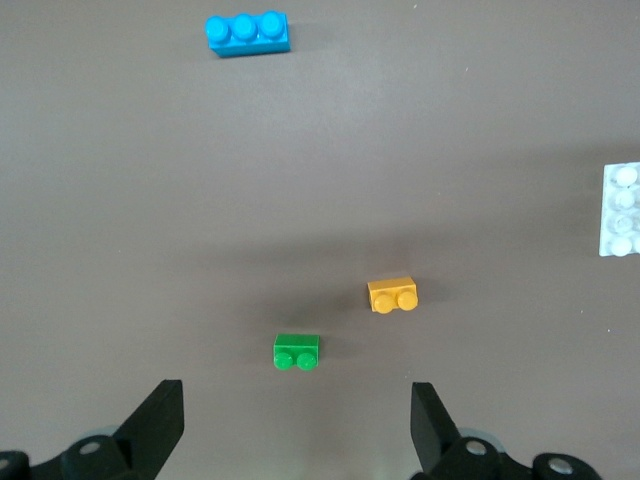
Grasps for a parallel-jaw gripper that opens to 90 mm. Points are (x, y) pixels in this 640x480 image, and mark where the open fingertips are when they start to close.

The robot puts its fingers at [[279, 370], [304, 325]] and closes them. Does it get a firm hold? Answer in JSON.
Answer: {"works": true}

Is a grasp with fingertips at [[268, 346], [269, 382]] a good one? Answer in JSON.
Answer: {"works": false, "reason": "slips"}

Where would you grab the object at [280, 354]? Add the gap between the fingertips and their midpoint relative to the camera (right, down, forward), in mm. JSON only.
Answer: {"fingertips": [[270, 347], [323, 349]], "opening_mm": 78, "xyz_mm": [-38, 150, 561]}

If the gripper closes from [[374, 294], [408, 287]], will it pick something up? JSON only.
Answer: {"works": false, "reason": "too_narrow"}

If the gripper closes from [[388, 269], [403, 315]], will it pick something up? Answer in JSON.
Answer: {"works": true}

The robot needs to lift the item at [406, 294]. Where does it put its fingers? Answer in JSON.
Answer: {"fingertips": [[363, 292], [419, 293]]}

